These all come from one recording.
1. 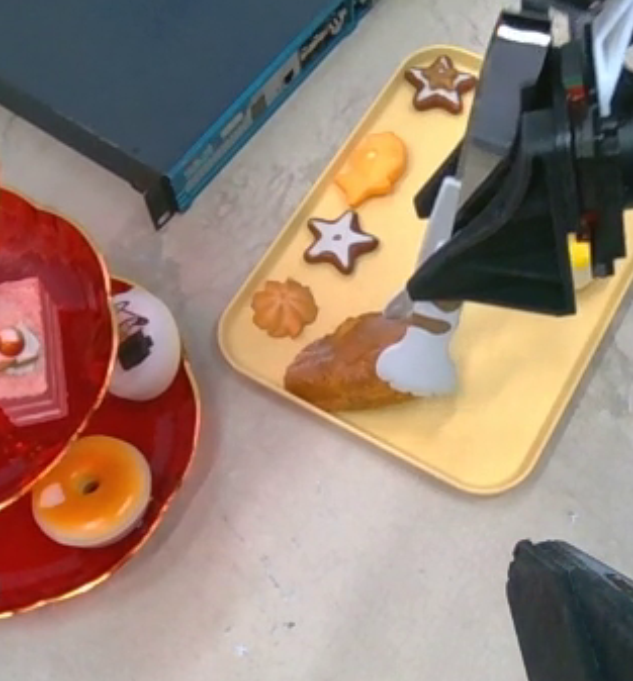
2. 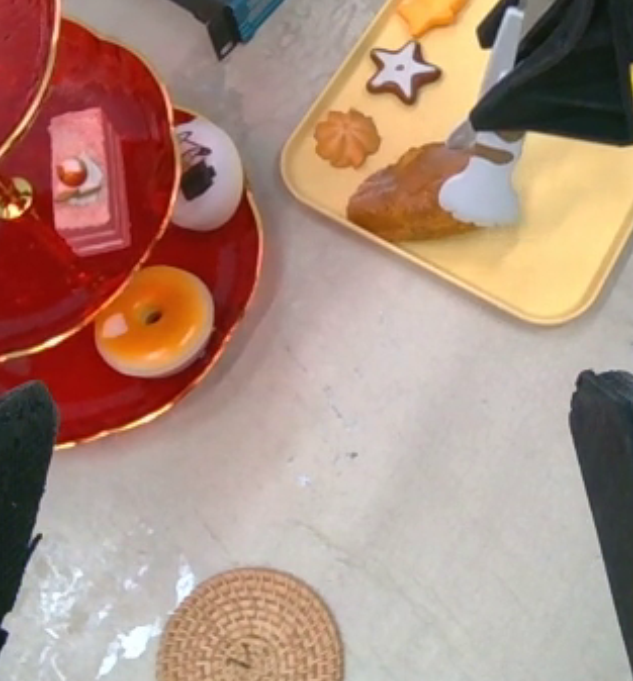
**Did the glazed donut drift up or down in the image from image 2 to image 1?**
Down

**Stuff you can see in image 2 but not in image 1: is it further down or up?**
Down

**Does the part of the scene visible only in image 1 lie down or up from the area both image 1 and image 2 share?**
Up

